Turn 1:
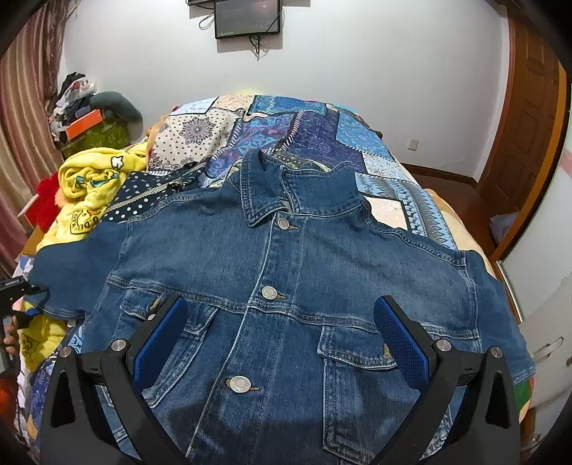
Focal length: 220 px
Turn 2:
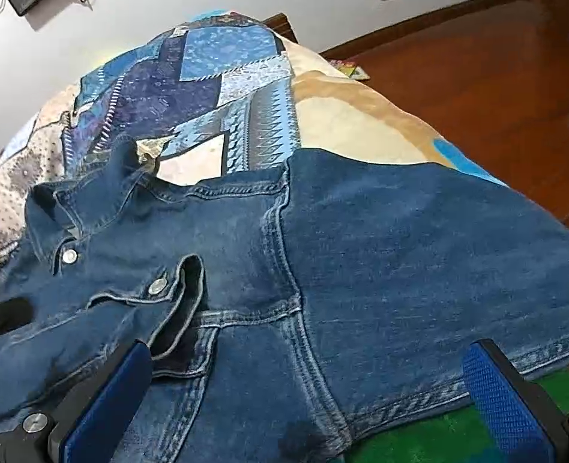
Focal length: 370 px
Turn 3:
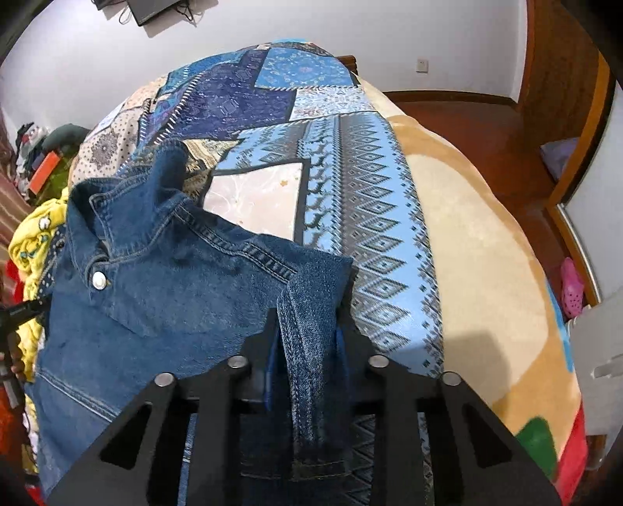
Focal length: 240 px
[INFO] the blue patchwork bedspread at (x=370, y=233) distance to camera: 14.9 cm.
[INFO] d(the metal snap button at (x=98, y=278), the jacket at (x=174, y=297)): 11.2 cm.
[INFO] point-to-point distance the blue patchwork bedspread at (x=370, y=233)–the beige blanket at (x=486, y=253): 8.1 cm.
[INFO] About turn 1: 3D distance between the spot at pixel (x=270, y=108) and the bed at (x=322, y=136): 22.8 cm.
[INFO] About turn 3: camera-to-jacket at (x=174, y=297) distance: 15.9 cm.
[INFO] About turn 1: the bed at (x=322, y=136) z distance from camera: 54.8 cm.
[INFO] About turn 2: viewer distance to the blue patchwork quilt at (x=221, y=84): 61.8 cm.
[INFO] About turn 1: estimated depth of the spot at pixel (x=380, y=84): 113.4 cm.
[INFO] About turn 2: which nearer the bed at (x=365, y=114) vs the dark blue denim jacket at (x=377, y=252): The dark blue denim jacket.
